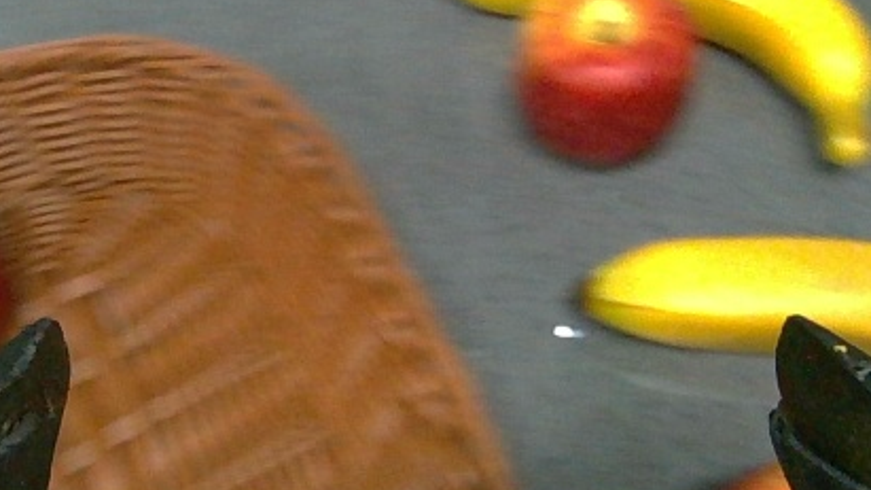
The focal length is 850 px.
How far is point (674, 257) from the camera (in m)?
0.282
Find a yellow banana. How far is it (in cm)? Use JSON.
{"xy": [753, 5], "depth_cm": 35.3}
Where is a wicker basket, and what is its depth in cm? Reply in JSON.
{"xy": [282, 476], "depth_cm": 26.8}
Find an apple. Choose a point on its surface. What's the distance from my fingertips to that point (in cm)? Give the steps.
Where the fingertips would meet: pixel (406, 333), depth: about 10.2 cm
Apple: pixel (609, 41), depth: about 30.9 cm
Forward = object depth - fingertip depth = 30.9 - 10.2 = 20.7 cm
Right of the fingertips: about 9.3 cm
Down from the fingertips: about -6.3 cm
Distance = sqrt(forward^2 + right^2 + down^2) = sqrt(20.7^2 + 9.3^2 + (-6.3)^2) = 23.6 cm
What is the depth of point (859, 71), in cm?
32.3
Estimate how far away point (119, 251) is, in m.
0.332
